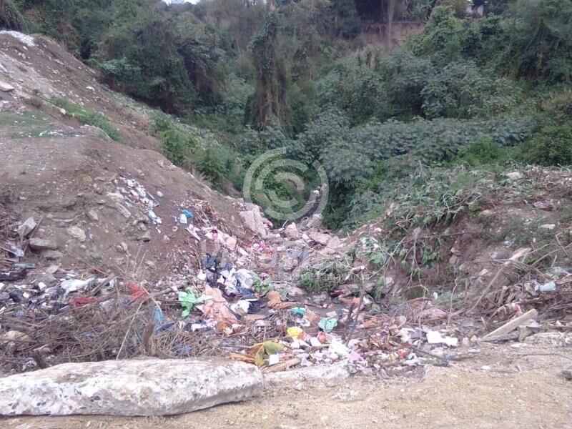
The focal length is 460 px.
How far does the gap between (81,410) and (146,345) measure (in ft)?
3.35

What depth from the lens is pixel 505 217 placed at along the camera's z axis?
4922 mm

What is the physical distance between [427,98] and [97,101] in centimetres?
885

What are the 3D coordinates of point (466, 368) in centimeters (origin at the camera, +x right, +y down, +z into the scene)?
(119, 101, 304)

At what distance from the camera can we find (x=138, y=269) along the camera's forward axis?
4656mm

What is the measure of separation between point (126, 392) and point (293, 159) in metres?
9.31

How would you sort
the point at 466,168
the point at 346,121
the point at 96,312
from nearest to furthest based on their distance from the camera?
1. the point at 96,312
2. the point at 466,168
3. the point at 346,121

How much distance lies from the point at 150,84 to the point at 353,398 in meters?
12.6

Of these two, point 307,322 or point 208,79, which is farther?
point 208,79

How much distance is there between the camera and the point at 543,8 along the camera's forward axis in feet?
42.7

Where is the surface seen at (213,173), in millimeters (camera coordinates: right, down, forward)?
(-1364, -773, 8711)

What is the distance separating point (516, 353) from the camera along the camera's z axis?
125 inches

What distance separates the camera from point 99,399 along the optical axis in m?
2.37

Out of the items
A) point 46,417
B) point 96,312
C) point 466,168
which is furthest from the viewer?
point 466,168

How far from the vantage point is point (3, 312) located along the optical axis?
3754 millimetres

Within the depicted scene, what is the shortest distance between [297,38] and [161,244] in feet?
61.3

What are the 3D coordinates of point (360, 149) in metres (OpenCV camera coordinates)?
(1.67, -1.46, 10.45)

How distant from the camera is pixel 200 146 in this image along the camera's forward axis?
9812 millimetres

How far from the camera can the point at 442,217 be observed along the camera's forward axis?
213 inches

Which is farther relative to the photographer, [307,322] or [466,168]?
[466,168]

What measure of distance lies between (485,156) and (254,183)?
4.73 m

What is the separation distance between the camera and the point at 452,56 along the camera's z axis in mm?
15000

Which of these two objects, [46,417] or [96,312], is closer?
[46,417]
